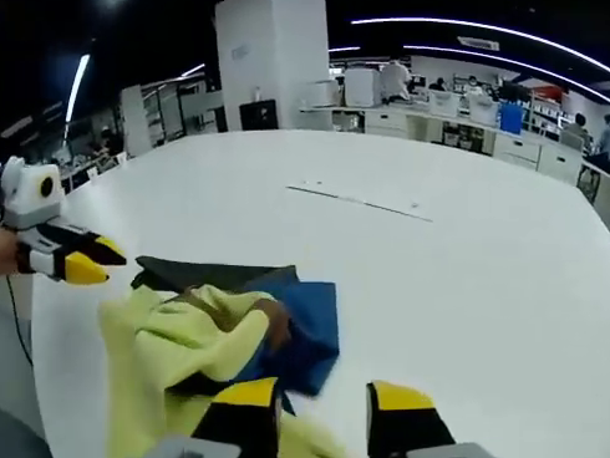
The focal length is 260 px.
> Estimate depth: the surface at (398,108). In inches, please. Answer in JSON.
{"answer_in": 83.6}
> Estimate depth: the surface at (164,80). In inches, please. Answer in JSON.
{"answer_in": 199.6}
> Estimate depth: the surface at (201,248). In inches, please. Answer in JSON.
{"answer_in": 14.3}
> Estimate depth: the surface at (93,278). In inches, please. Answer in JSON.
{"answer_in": 7.2}
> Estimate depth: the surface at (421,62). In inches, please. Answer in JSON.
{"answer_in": 193.0}
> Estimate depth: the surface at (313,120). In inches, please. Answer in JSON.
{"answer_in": 116.2}
